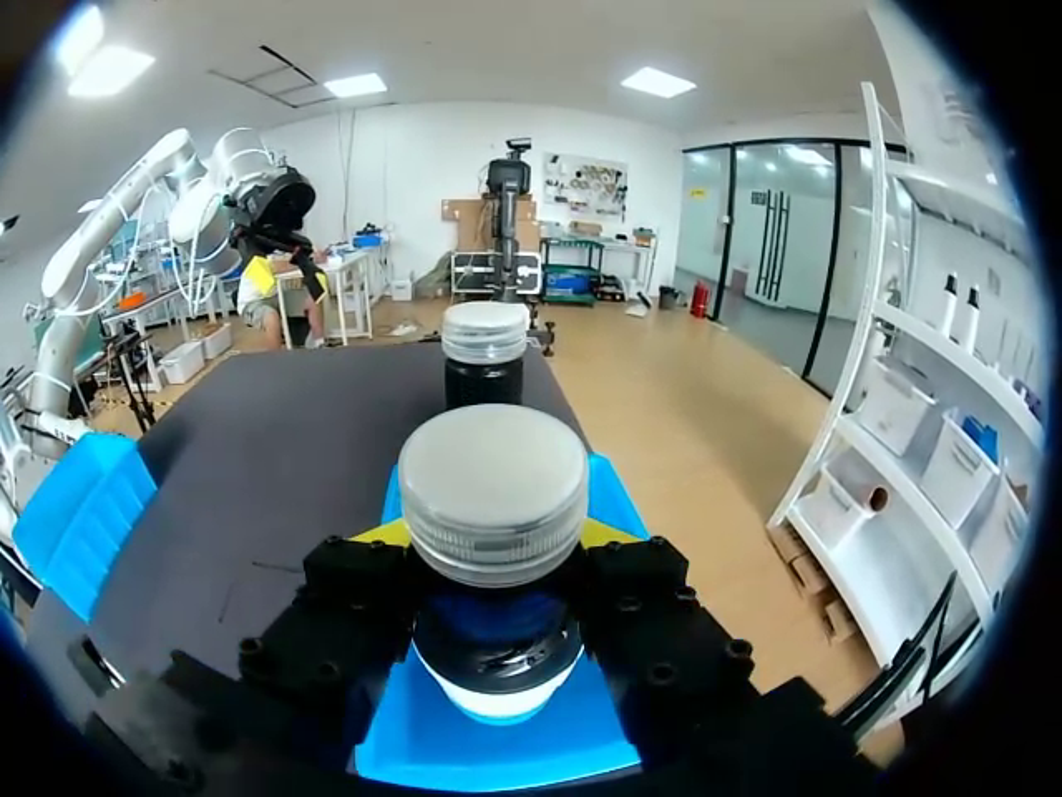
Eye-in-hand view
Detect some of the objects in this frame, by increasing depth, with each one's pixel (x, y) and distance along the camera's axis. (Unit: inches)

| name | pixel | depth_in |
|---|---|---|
| cardboard box | [789, 545] | 37.0 |
| white storage bin | [219, 341] | 92.5 |
| blue plastic bin | [360, 241] | 109.8 |
| cardboard box | [452, 210] | 141.7 |
| red fire extinguisher | [701, 296] | 142.1 |
| white storage bin | [402, 289] | 148.1 |

